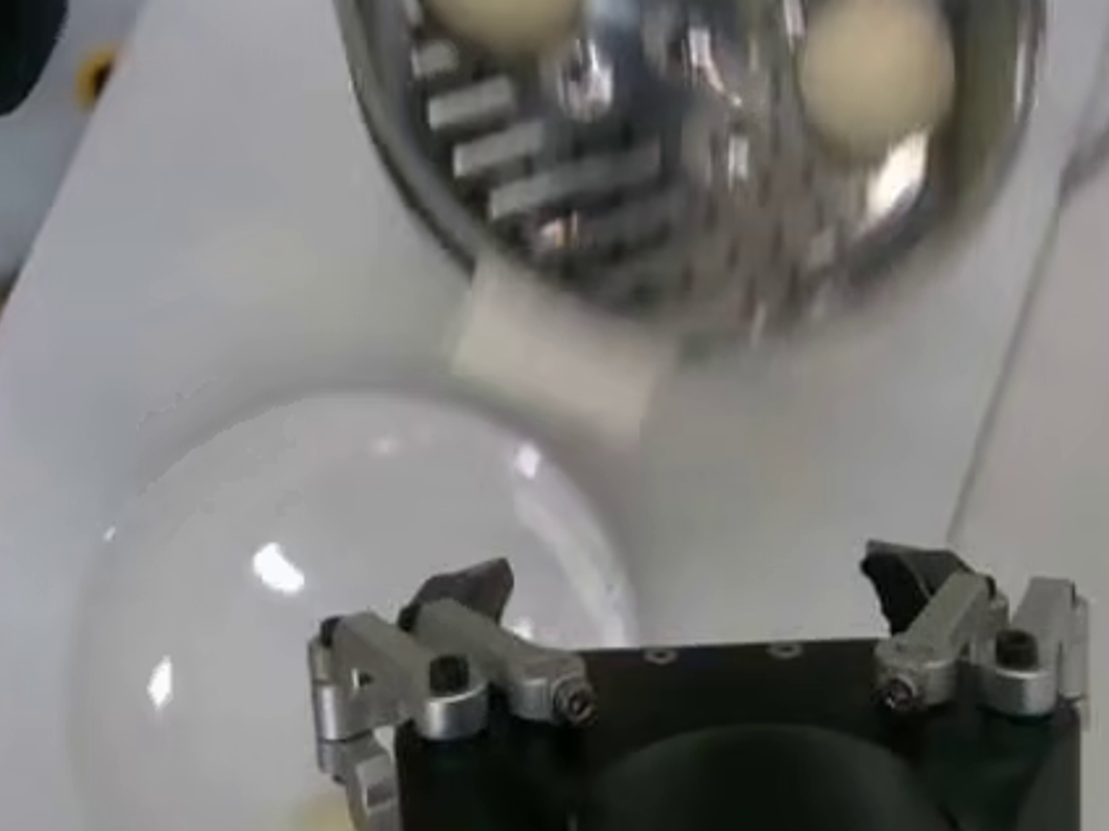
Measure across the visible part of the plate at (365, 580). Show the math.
True size ~ 30.1 cm
Opposite edges: (79, 769), (543, 458)
Apparent size = sqrt((543 - 79)**2 + (769 - 458)**2) = 559 px
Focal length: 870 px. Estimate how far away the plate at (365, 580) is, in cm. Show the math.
Depth = focal length * true size / apparent size = 870 * 30.1 / 559 = 46.8 cm
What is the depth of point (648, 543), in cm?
55.8
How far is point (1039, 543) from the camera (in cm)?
63.3
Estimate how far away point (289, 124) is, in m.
0.504
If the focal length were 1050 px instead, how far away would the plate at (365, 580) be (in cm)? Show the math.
Depth = focal length * true size / apparent size = 1050 * 30.1 / 559 = 56.5 cm
